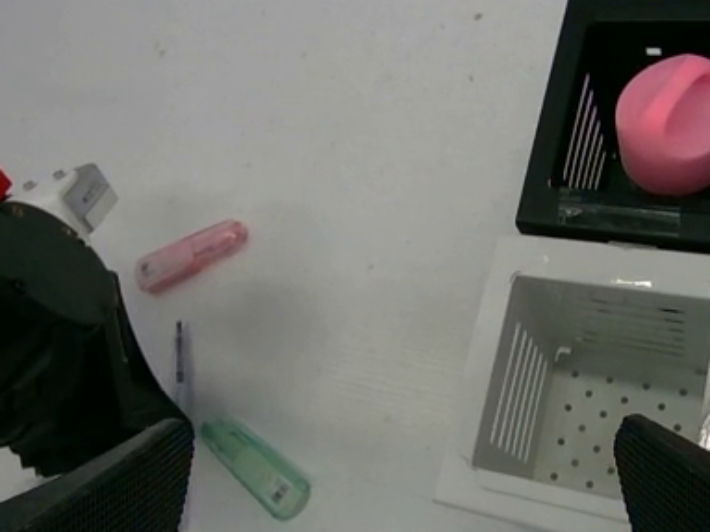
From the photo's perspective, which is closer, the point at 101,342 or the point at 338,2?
the point at 101,342

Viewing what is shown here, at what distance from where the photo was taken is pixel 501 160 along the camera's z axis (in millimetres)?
444

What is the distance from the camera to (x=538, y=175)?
0.286 m

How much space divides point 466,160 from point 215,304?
0.190 m

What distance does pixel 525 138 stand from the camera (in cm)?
44.2

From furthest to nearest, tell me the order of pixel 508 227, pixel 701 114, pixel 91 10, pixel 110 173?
pixel 91 10
pixel 110 173
pixel 508 227
pixel 701 114

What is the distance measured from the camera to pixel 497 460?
0.286 meters

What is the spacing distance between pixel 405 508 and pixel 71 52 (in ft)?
1.603

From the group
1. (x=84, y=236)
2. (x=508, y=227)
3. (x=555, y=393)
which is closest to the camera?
(x=555, y=393)

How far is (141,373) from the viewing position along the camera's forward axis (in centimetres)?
41.6

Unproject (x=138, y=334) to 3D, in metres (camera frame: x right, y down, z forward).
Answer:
(-0.149, 0.048, 0.513)

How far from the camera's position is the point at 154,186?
1.825 ft

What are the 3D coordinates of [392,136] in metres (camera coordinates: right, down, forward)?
(0.025, -0.084, 0.483)

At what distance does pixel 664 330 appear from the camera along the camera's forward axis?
28.7 cm

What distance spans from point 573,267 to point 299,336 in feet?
0.749

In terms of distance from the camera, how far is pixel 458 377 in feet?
1.330

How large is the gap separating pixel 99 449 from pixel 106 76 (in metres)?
0.354

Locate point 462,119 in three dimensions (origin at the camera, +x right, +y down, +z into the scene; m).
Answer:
(0.068, -0.092, 0.465)

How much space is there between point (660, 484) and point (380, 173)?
1.224ft

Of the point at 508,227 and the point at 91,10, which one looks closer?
the point at 508,227

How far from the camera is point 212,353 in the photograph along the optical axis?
481 mm

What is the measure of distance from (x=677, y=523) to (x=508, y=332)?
0.169m
